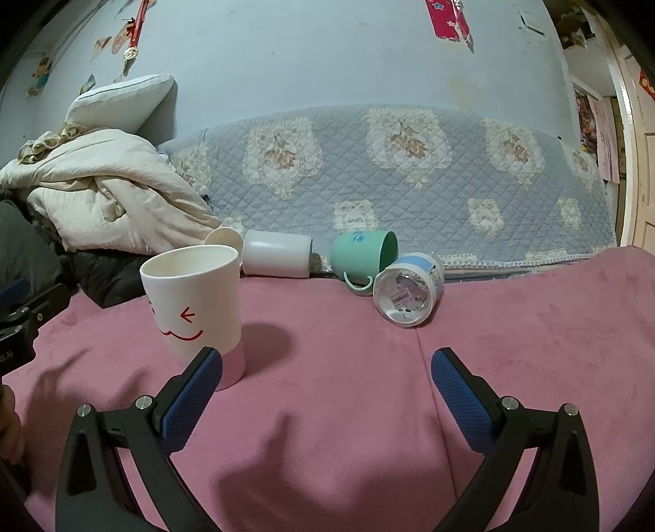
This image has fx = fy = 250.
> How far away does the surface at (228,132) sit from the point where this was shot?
0.533 m
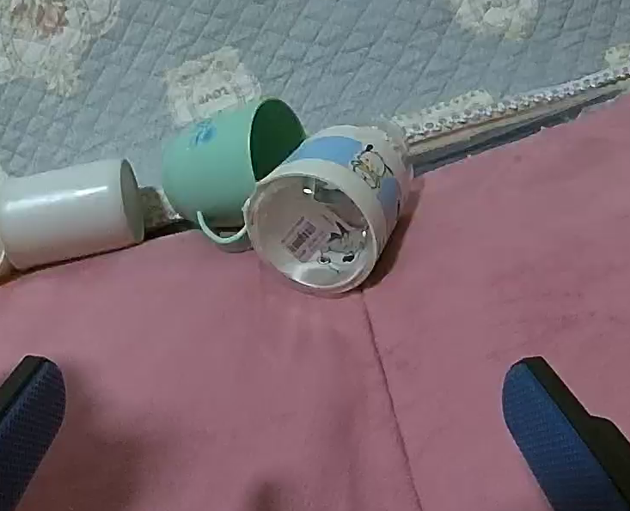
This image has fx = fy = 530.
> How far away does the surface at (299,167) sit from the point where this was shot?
0.292 m
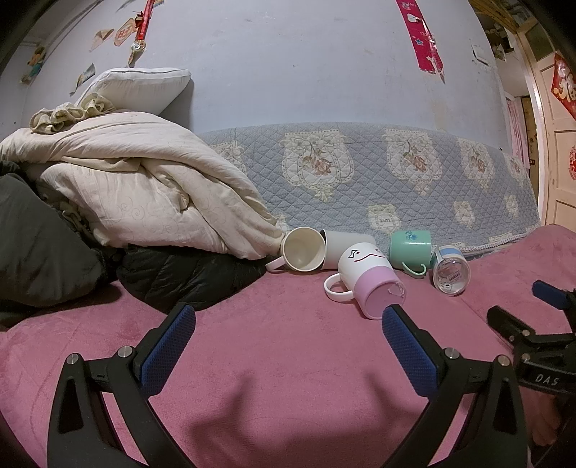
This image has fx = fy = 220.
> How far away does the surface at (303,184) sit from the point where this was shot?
0.561 m
